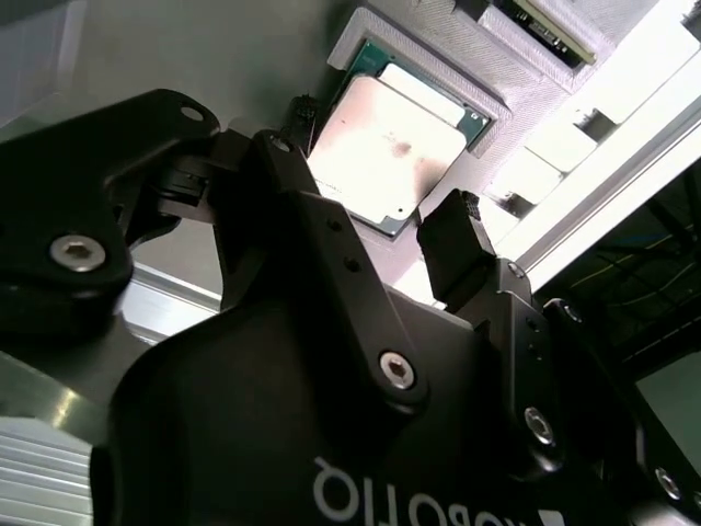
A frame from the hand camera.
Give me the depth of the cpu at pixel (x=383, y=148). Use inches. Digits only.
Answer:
5.6
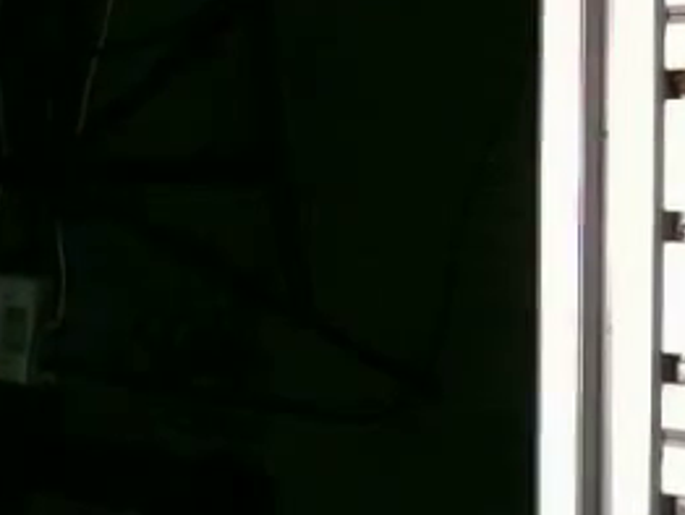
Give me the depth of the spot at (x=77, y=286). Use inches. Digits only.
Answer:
55.8
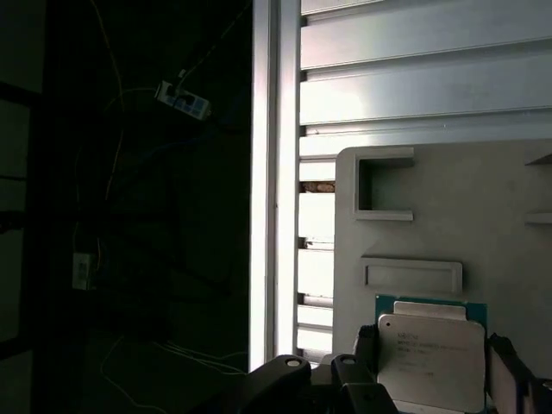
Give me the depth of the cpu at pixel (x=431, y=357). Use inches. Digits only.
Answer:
5.4
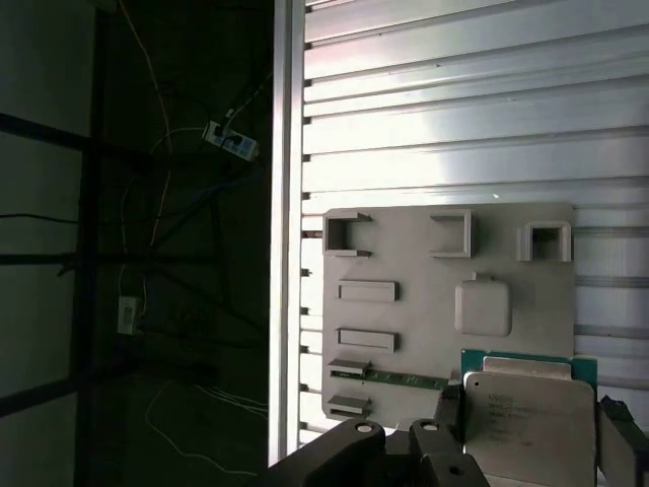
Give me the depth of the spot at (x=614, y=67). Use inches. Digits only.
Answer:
12.0
